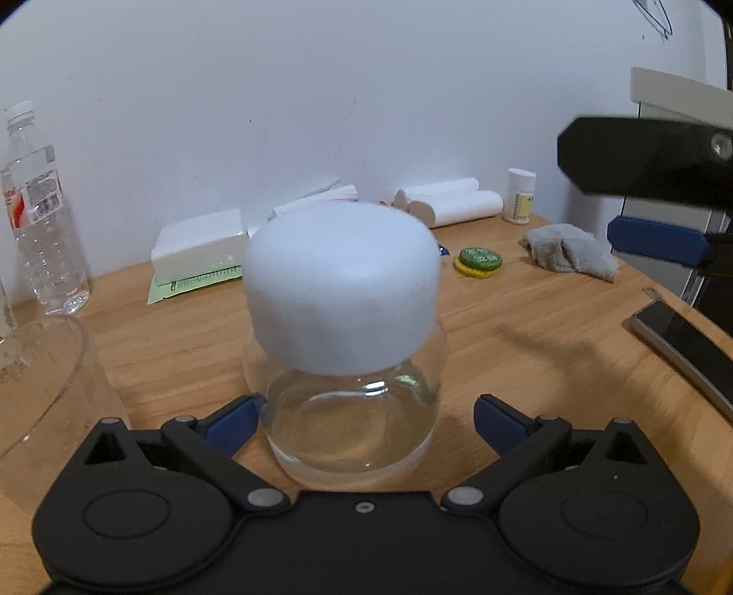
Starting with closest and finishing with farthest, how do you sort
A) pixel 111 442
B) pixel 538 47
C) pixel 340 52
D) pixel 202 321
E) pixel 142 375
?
pixel 111 442
pixel 142 375
pixel 202 321
pixel 340 52
pixel 538 47

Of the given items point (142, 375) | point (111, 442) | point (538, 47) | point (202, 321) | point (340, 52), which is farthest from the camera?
point (538, 47)

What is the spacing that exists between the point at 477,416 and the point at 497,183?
45.0 centimetres

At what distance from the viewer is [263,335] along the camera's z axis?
9.4cm

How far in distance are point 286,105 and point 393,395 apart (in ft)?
1.12

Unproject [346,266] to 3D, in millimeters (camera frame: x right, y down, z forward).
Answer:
(-5, -11, 83)

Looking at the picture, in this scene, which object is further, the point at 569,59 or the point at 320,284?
the point at 569,59

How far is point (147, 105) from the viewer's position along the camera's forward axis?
0.25 meters

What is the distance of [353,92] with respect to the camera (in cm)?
33.4

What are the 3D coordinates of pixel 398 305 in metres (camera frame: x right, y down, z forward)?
(0.008, -0.002, 0.088)

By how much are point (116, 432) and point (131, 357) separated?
166mm

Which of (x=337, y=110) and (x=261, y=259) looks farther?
(x=337, y=110)

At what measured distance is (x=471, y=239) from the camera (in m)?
0.36

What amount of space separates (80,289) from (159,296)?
11.0 centimetres

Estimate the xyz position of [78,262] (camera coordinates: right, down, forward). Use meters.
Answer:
(-0.306, -0.052, 0.262)

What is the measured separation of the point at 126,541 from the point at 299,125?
386 mm

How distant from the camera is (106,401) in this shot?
9.9 cm

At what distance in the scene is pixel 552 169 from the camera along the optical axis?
50.9 cm

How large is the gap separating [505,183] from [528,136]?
0.10m

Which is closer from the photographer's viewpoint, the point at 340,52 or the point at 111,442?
the point at 111,442

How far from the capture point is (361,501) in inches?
2.28

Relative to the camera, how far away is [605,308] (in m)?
0.25

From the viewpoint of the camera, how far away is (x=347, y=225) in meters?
0.10
